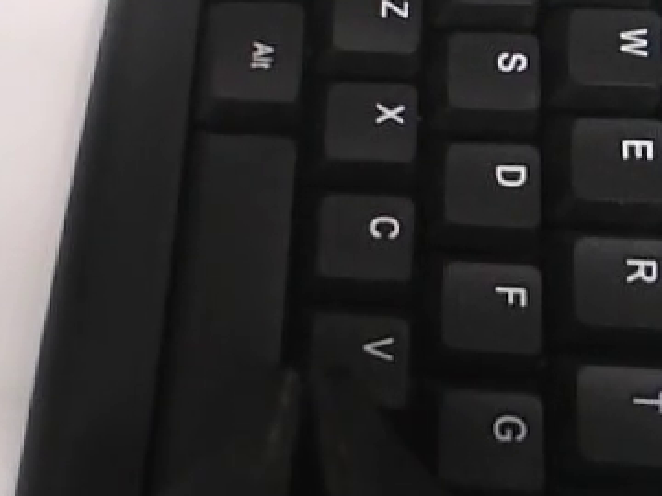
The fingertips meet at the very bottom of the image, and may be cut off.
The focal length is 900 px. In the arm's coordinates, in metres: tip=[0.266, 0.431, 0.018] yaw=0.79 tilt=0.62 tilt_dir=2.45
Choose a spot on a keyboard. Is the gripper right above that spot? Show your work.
Keyboard: pixel (515, 173)
Where the gripper would land: (306, 479)
Error right in the picture ≈ 0.032 m
Error up in the picture ≈ 0.046 m
Picture right, in the arm's axes = (cos(yaw), sin(yaw)) = (cos(0.79), sin(0.79)) = (0.704, 0.710)
Picture up, in the arm's axes = (-sin(yaw), cos(yaw)) = (-0.710, 0.704)
Move = error right · picture right + error up · picture up = 0.032 · (0.704, 0.710) + 0.046 · (-0.710, 0.704) = (-0.010, 0.055) m
New position = tip + move = (0.266, 0.431) + (-0.010, 0.055) = (0.256, 0.486) m
Distance to move = √((-0.010)² + 0.055²) = 0.056 m
Lined up (within 0.02 m)? 0.056 ≥ 0.02, so no
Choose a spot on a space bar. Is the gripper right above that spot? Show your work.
Space bar: pixel (230, 300)
Where the gripper would land: (306, 479)
Error right in the picture ≈ -0.011 m
Error up in the picture ≈ 0.026 m
Picture right, in the arm's axes = (cos(yaw), sin(yaw)) = (cos(0.79), sin(0.79)) = (0.704, 0.710)
Picture up, in the arm's axes = (-sin(yaw), cos(yaw)) = (-0.710, 0.704)
Move = error right · picture right + error up · picture up = -0.011 · (0.704, 0.710) + 0.026 · (-0.710, 0.704) = (-0.026, 0.010) m
New position = tip + move = (0.266, 0.431) + (-0.026, 0.010) = (0.240, 0.441) m
Distance to move = √((-0.026)² + 0.010²) = 0.028 m
Lined up (within 0.02 m)? 0.028 ≥ 0.02, so no
